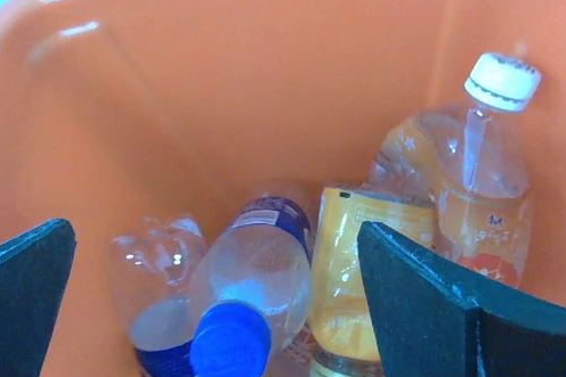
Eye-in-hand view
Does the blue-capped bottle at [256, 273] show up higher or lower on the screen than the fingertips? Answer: lower
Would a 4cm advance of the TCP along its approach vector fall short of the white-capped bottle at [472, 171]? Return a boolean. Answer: true
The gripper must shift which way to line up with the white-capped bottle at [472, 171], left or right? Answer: right
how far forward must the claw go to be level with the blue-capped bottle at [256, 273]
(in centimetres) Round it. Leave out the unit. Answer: 3
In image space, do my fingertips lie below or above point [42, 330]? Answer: above
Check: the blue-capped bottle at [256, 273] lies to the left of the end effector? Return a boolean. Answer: false
